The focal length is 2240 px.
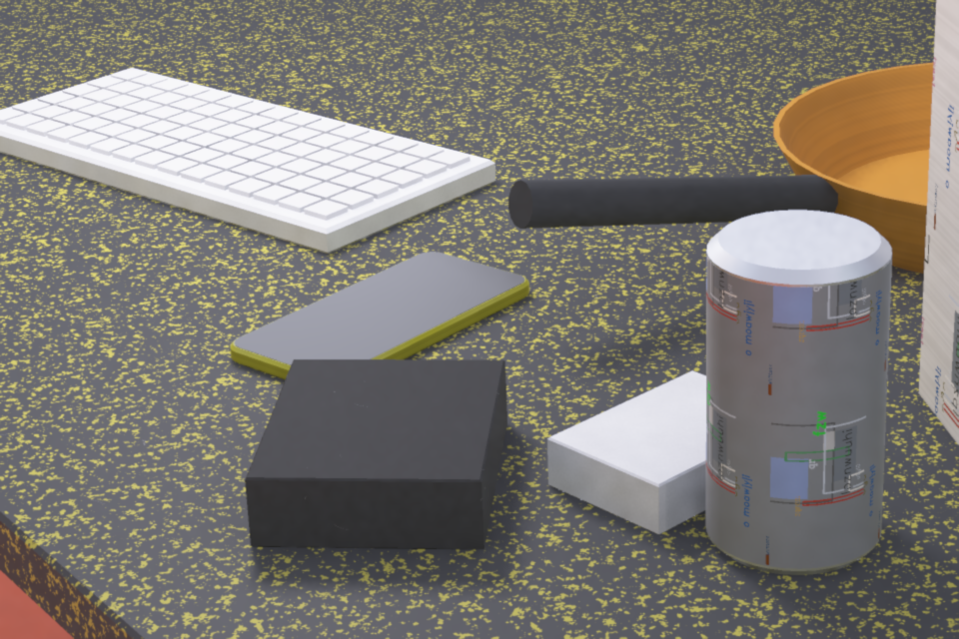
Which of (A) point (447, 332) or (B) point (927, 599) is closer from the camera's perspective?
(B) point (927, 599)

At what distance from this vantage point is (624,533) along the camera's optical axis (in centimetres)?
86.0

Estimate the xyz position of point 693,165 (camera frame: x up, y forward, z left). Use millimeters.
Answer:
(85, 1239, -119)

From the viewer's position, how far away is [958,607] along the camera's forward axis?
2.629ft

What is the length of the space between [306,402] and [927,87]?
0.489 m

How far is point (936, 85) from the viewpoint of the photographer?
90.2 centimetres

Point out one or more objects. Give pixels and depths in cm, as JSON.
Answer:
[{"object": "phone", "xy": [385, 315], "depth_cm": 104.3}, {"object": "can", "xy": [796, 389], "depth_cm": 79.2}]

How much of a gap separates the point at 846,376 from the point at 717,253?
0.063 metres

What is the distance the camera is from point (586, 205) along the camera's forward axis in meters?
1.013

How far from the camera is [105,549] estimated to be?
86.4cm

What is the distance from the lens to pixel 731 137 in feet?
4.199

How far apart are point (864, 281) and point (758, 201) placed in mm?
282

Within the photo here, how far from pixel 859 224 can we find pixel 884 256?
0.086 feet

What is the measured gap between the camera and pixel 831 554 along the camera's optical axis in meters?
0.820

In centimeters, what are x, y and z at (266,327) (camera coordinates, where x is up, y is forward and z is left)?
(-0.4, 103.4, 9.8)

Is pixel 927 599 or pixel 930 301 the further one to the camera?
pixel 930 301

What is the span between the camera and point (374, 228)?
115.7 cm

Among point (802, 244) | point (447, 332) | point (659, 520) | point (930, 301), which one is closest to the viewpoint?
point (802, 244)
